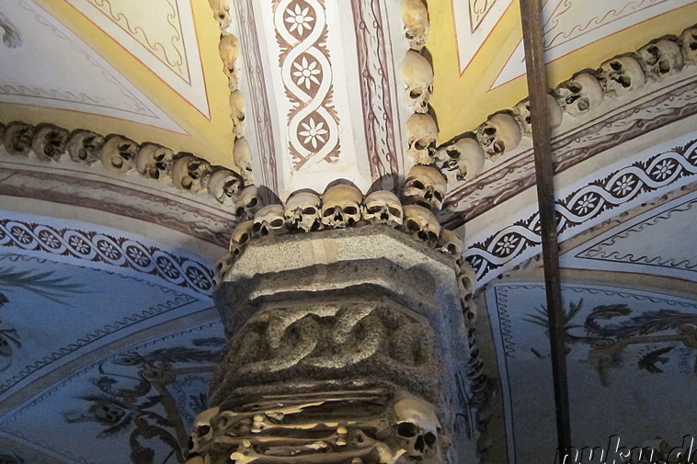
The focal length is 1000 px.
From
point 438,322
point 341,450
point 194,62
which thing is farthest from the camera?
point 194,62

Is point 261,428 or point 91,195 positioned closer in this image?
point 261,428

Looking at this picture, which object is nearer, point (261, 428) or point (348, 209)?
point (261, 428)

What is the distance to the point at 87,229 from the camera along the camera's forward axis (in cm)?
379

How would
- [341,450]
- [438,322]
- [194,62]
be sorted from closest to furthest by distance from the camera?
[341,450] → [438,322] → [194,62]

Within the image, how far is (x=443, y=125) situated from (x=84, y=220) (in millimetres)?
1391

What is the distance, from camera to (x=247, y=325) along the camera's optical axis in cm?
289

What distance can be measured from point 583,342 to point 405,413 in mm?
2072

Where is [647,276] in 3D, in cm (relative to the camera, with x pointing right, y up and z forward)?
(119, -18, 397)

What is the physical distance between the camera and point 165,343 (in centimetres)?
441

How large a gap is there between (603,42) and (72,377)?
110 inches

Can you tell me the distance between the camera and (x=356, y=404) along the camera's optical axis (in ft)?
8.26

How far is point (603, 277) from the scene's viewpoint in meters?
3.97

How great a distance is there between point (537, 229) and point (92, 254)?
5.60ft

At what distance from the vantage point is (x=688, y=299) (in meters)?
4.08

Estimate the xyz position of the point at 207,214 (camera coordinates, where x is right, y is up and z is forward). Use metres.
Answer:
(-0.52, 0.06, 3.68)

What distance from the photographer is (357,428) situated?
2.42 meters

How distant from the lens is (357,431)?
2.41m

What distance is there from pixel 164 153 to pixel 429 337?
1.39 meters

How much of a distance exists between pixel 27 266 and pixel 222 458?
6.64 feet

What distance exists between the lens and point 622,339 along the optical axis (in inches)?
170

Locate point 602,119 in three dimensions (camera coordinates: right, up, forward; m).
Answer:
(0.88, 0.39, 3.45)
